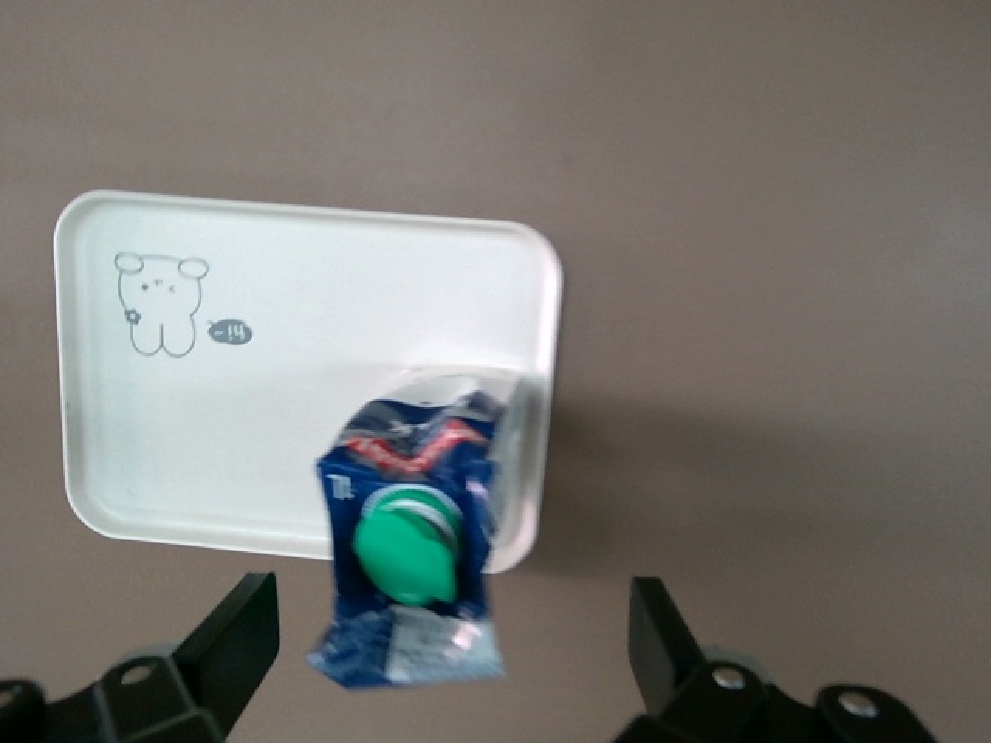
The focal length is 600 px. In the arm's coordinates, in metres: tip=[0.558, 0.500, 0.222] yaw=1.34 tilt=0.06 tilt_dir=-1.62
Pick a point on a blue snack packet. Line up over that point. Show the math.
Blue snack packet: pixel (404, 540)
Going straight down, the gripper lands at: (474, 528)
Error right in the image ≈ -0.023 m
Error up in the image ≈ -0.001 m
Image right, in the arm's axes = (cos(yaw), sin(yaw)) = (cos(1.34), sin(1.34)) = (0.229, 0.973)
Image up, in the arm's axes = (-sin(yaw), cos(yaw)) = (-0.973, 0.229)
Move = error right × image right + error up × image up = -0.023 × (0.229, 0.973) + (-0.001) × (-0.973, 0.229) = (-0.004, -0.023) m
New position = tip + move = (0.558, 0.500) + (-0.004, -0.023) = (0.554, 0.477) m
Length of the move = √((-0.004)² + (-0.023)²) = 0.023 m
Lined up already (within 0.02 m)? 0.023 ≥ 0.02, so no
